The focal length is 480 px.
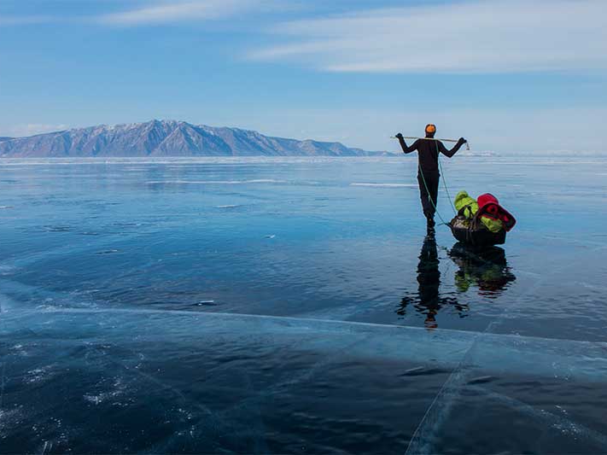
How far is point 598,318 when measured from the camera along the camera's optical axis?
239 inches

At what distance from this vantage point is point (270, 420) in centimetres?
388

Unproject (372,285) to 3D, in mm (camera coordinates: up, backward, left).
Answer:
(-952, -7858, -1135)

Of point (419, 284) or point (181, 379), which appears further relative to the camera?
point (419, 284)

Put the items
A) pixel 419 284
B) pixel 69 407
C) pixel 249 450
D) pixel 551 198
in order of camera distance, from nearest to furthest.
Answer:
1. pixel 249 450
2. pixel 69 407
3. pixel 419 284
4. pixel 551 198

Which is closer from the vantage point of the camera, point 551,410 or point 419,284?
point 551,410

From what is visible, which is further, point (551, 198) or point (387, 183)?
point (387, 183)

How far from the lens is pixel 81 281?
27.8 feet

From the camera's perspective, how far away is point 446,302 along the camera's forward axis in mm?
6843

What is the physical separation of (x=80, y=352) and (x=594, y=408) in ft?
16.9

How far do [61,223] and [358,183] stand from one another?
74.6 feet

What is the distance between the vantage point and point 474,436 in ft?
11.7

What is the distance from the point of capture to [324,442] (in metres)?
3.54

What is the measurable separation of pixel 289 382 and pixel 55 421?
197 centimetres

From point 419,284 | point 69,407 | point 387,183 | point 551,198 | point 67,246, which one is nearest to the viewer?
point 69,407

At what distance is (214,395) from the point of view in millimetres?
4325

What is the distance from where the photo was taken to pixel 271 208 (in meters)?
18.8

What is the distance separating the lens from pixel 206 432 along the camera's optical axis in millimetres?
3783

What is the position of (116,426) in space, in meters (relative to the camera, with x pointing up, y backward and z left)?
(-1.59, -3.89, 1.50)

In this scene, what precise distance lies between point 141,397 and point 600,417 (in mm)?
3877

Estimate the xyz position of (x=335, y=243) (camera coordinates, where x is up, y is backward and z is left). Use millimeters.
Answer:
(-391, -11555, -783)

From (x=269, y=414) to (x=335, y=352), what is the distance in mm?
1418

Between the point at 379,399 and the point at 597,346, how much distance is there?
2.79 meters
